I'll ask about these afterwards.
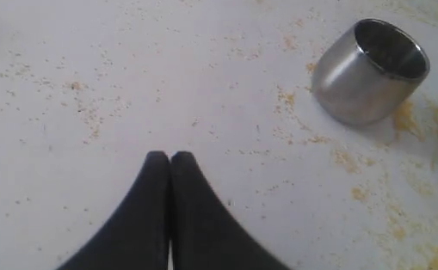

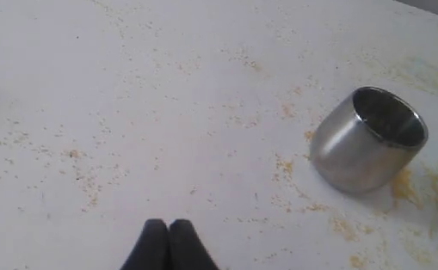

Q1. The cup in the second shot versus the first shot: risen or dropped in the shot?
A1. dropped

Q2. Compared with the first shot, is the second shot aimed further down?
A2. no

